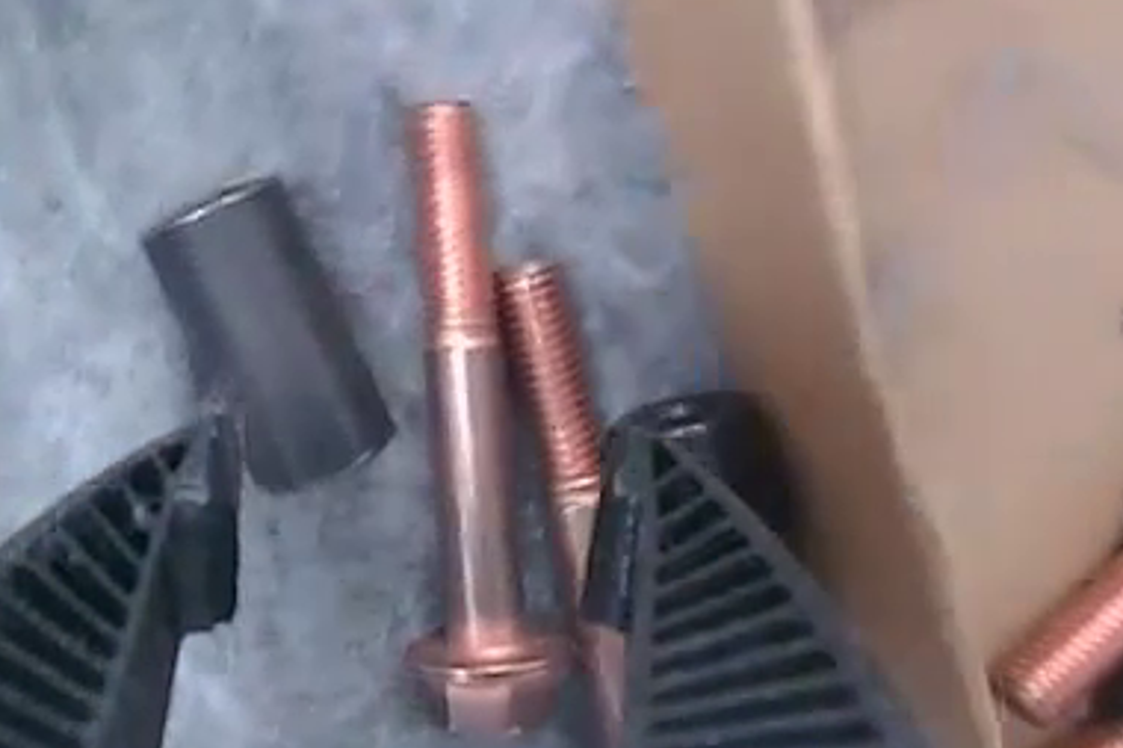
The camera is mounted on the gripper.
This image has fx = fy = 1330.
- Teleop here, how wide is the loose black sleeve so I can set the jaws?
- 2.0 cm
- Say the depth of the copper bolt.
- 16.3 cm
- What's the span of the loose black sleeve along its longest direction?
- 3.5 cm
